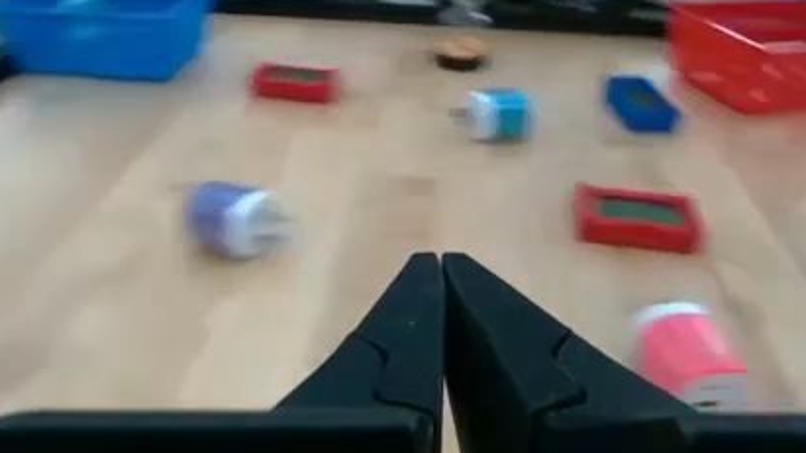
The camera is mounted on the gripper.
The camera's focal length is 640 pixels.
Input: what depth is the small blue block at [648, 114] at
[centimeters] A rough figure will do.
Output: 44
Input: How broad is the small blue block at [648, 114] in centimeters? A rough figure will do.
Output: 4
